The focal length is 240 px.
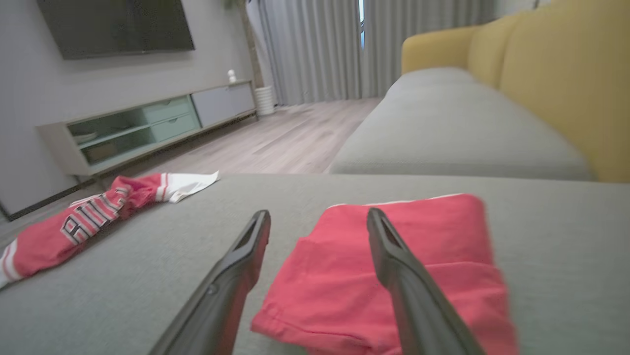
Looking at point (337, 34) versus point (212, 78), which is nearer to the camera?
point (212, 78)

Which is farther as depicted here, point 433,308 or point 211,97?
point 211,97

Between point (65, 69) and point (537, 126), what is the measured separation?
2697 millimetres

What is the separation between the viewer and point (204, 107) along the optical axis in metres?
2.32

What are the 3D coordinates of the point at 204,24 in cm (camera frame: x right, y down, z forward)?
(-123.9, -192.6, 265.3)

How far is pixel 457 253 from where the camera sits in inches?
6.67

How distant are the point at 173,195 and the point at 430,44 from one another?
8.779 ft

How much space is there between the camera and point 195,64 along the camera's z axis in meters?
2.60

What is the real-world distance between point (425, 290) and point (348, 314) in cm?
10.7

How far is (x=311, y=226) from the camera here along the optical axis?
0.975 ft

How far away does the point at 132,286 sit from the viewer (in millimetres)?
265

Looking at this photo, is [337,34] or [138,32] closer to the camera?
[138,32]

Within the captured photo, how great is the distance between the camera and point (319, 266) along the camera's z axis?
20.1 cm

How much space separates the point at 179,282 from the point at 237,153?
1862 mm

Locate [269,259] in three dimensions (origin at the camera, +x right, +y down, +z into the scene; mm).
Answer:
(-49, 67, 261)

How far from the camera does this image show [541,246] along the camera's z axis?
0.22 meters

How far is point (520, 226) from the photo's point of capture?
0.25 metres

